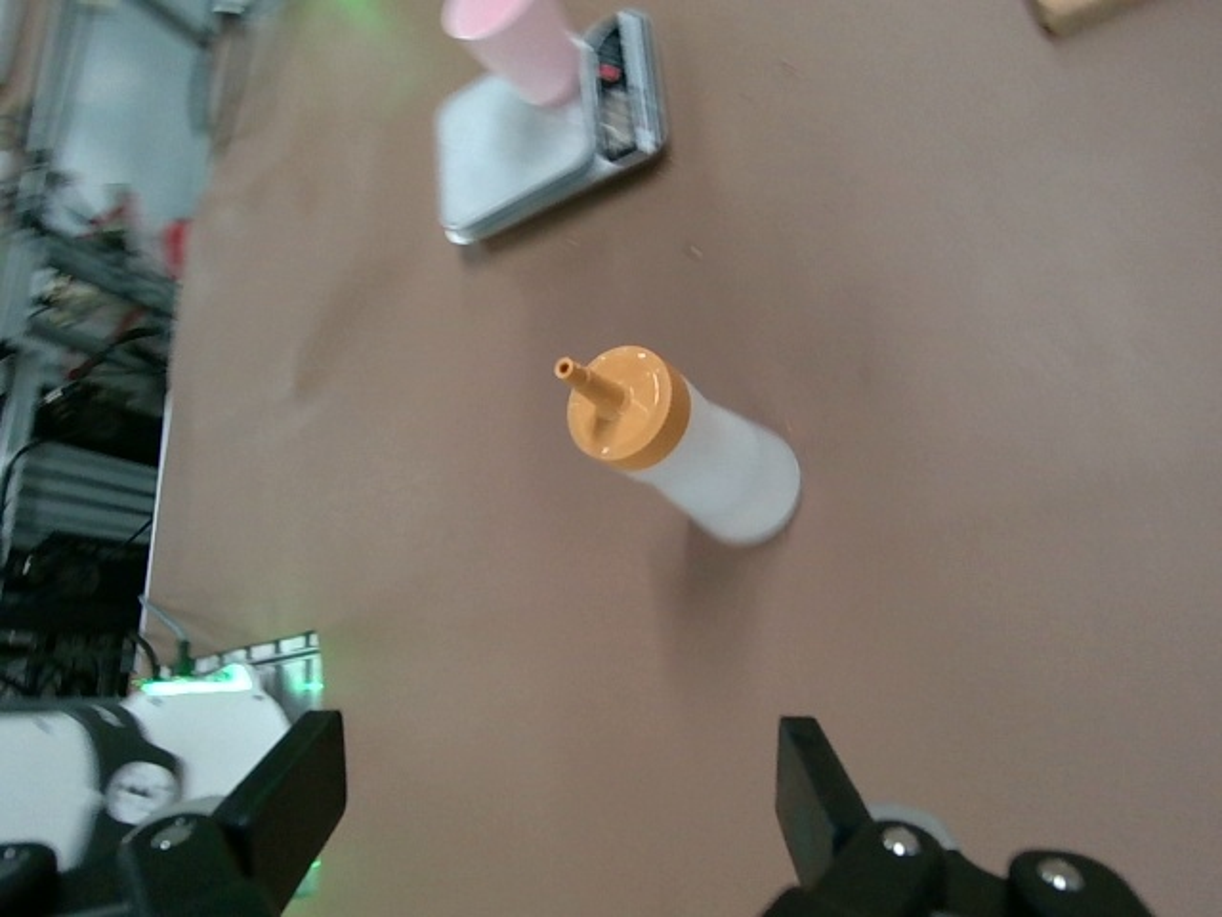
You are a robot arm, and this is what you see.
**Judging sizes from this photo as if everything were the same distance away, would you underestimate or overestimate the size of the pink cup relative to the orange cap at (631, 402)?**
Underestimate.

**In a top-to-bottom list of what's in the photo, would the orange cap at (631, 402) be placed after the pink cup?**
Yes.

